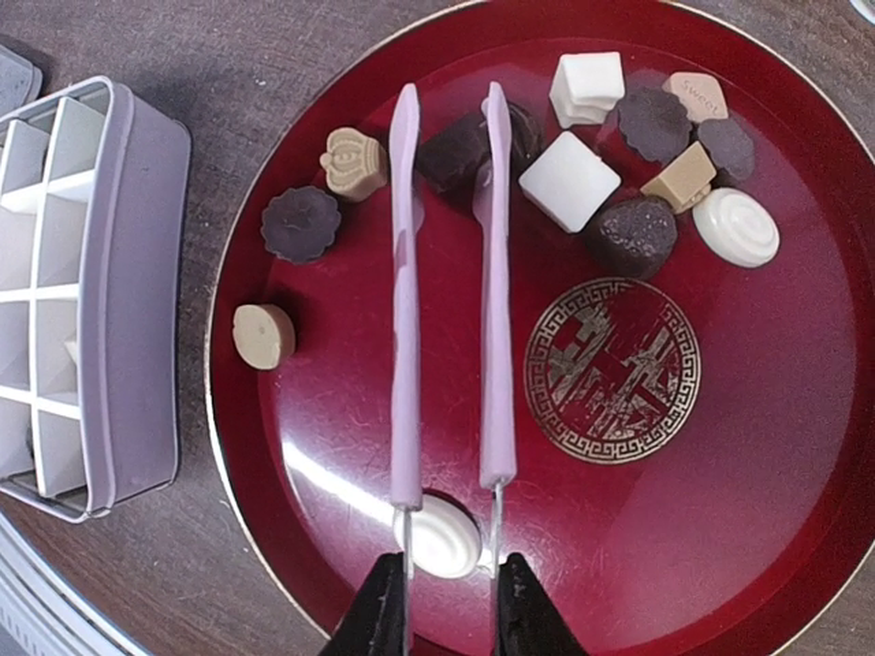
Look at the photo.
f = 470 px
Q: If the aim is to nudge the tan crown so it ends up nearer the dark heart, should the gripper contact the tan crown on its left or right side from the camera's perspective?
A: left
Q: Which way do you tap the dark heart, right or left in this view, to close the gap between it and the dark flower @ column 302, row 223?
A: left
Q: Reading the image from its top edge downward, does the tan round @ column 263, row 335 come after the tan crown?
A: yes
Q: If the red plate @ column 766, row 453 were dragged vertically to the bottom of the photo, would the bottom-left quarter contain it?
A: no
Q: With y growing downward, would a filter keeping objects whose y is smaller than the y of the white round @ column 440, row 537 keep the tan crown?
A: yes
Q: If a hand at the photo's centre reaches for the dark flower @ column 302, row 223, does it go left or right?
A: left
